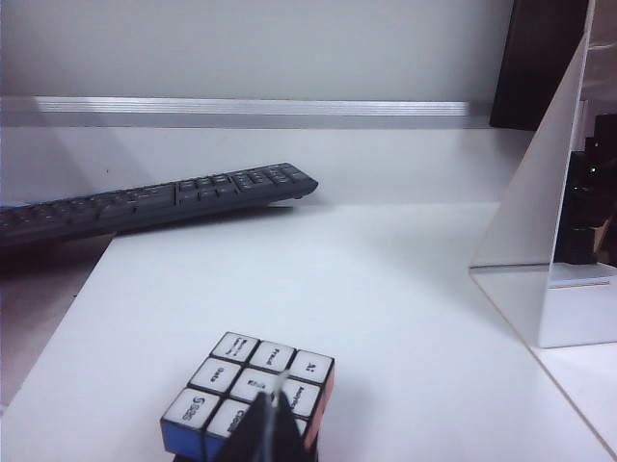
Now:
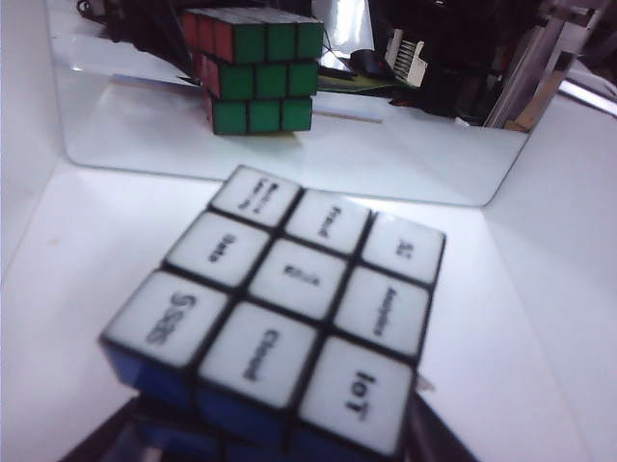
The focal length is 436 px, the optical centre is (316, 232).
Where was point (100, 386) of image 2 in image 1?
out of view
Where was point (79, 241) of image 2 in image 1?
[592, 388]
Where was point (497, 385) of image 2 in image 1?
out of view
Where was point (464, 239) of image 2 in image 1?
out of view
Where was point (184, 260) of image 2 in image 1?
moved
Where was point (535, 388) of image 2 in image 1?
out of view
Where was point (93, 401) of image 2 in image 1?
out of view
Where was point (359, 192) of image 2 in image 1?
out of view
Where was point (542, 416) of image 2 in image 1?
out of view
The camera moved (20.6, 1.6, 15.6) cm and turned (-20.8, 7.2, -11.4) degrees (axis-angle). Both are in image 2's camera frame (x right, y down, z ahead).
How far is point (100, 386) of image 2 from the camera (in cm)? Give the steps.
Match in image 1: out of view, so can't triangulate
Estimated depth ≈ 12.5 cm
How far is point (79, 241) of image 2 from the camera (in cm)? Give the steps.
Match in image 1: (592, 388)
Lens distortion: small
Without the rotation = (592, 388) rotated by (20.8, -7.2, 11.4) degrees = (488, 259)
Disparity in x = 488 − 79 = 409 px
Pixels from centre = 488 − 316 = 172 px
Depth = (focal length × move right − pixels from centre × move ahead) / disparity = (436 × 20.6 − 172 × 15.6) / 409 = (8981.6 − 2683.2) / 409 = 6298.4 / 409 = 15.4 cm
